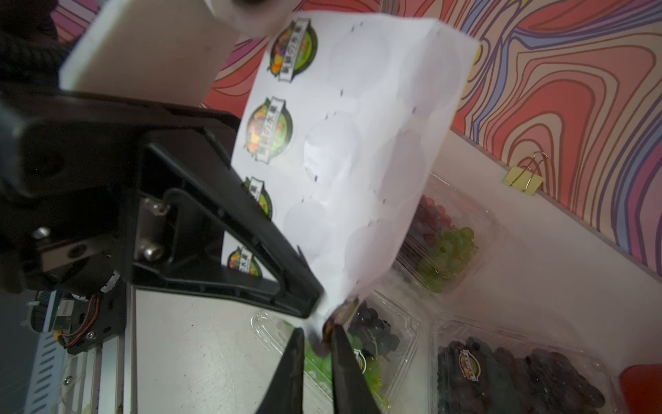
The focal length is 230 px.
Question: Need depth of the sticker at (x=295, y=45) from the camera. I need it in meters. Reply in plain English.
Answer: From where the picture was taken, the sticker at (x=295, y=45) is about 0.084 m away.

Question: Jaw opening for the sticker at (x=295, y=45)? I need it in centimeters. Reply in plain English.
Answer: To fit around the sticker at (x=295, y=45), the fingers should spread 2.0 cm.

